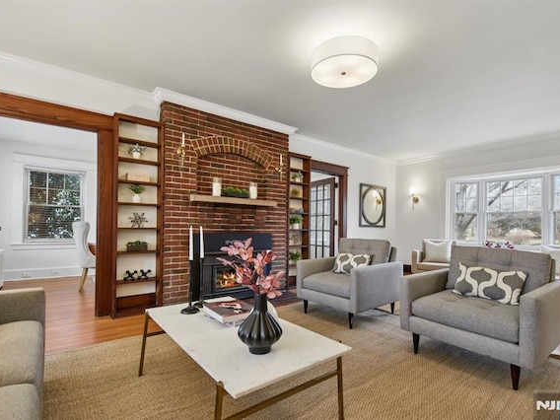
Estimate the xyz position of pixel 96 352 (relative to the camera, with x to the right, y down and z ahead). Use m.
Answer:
(-1.45, 1.12, 2.36)

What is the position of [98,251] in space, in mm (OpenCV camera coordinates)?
(-1990, 459, 3276)

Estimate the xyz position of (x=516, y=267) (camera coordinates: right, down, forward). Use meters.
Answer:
(1.93, 0.47, 2.44)

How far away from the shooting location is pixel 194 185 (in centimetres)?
369

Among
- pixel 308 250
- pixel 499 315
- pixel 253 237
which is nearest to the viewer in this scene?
pixel 499 315

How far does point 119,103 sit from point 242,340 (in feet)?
10.3

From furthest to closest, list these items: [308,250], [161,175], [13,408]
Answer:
[308,250] > [161,175] > [13,408]

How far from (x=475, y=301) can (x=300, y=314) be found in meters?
1.78

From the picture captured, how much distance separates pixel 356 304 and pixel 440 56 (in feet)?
7.81

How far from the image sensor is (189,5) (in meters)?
2.06

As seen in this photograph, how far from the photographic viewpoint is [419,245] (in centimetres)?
647

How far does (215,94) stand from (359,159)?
143 inches

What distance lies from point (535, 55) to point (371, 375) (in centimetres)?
299

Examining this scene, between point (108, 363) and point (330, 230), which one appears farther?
point (330, 230)

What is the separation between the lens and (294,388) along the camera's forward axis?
1364mm

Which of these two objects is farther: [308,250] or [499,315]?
[308,250]

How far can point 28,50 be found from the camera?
269 centimetres

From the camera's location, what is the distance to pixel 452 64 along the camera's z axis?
108 inches

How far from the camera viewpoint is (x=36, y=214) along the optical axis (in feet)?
18.2

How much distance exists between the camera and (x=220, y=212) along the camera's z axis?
3.98 meters

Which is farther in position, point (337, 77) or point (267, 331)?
point (337, 77)

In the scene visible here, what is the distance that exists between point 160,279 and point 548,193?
6.09 meters

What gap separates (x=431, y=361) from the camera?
7.62 feet
